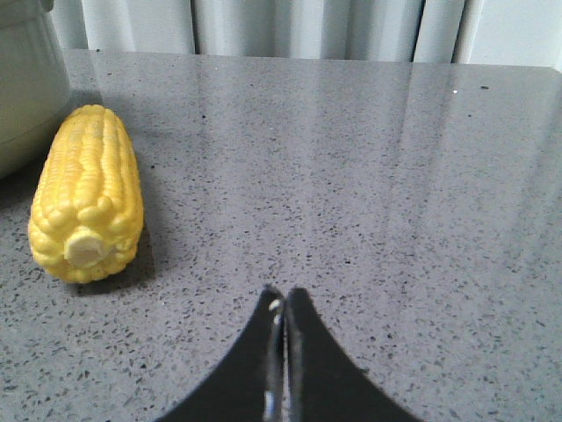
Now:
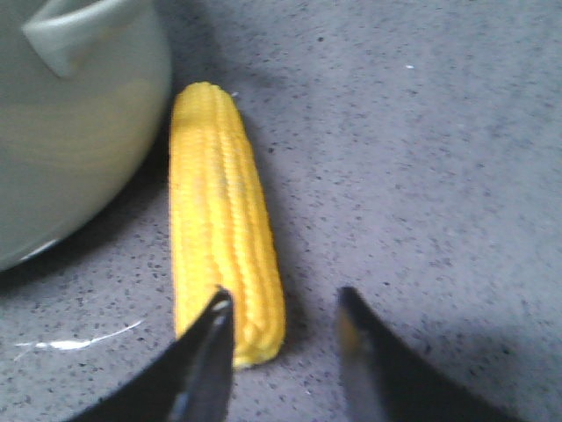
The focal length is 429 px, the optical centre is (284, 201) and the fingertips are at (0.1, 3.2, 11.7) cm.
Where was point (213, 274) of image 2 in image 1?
[74, 170]
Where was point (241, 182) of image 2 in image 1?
[116, 140]
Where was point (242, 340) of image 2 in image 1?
[94, 204]
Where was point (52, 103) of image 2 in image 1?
out of view
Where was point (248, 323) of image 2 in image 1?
[103, 196]
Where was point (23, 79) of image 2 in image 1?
out of view
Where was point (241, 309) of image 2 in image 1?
[98, 187]
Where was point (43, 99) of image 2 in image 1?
out of view
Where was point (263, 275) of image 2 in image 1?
[126, 182]
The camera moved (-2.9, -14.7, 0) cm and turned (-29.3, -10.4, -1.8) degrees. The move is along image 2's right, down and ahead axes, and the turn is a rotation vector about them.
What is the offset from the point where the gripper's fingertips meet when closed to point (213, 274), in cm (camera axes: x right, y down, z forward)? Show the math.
Match in image 1: (74, 170)
Lens distortion: small
Without the rotation = (74, 170) rotated by (29.3, 10.4, 1.8) degrees = (140, -77)
Disparity in y = -77 - 274 = -351 px
Pixels from centre = -77 - 201 = -278 px
Depth = (focal length * move down - pixels from centre * move ahead) / disparity = (429 * (-14.7) - (-278) * 0) / (-351) = (-6306.3 - 0) / (-351) = -6306.3 / (-351) = 18.0 cm
Right of the camera = (x - centre x) * depth / focal length = (213 - 284) * 18.0 / 429 = -3.0 cm
Down from the camera = (y - centre y) * depth / focal length = (274 - 201) * 18.0 / 429 = 3.1 cm
Offset = (right, down, depth) - fingertips = (-3.0, 3.1, 18.0) - (0.1, 3.2, 11.7) = (-3.1, -0.1, 6.3) cm
If I closed now, would that point be between the fingertips? no
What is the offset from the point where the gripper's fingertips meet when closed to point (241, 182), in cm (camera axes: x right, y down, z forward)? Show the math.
Match in image 1: (116, 140)
Lens distortion: small
Without the rotation = (116, 140) rotated by (29.3, 10.4, 1.8) degrees = (180, -120)
Disparity in y = -120 - 182 = -302 px
Pixels from centre = -120 - 201 = -321 px
Depth = (focal length * move down - pixels from centre * move ahead) / disparity = (429 * (-14.7) - (-321) * 0) / (-302) = (-6306.3 - 0) / (-302) = -6306.3 / (-302) = 20.9 cm
Right of the camera = (x - centre x) * depth / focal length = (241 - 284) * 20.9 / 429 = -2.1 cm
Down from the camera = (y - centre y) * depth / focal length = (182 - 201) * 20.9 / 429 = -0.9 cm
Offset = (right, down, depth) - fingertips = (-2.1, -0.9, 20.9) - (0.1, 3.2, 11.7) = (-2.2, -4.1, 9.2) cm
If I closed now, would that point be between the fingertips? no
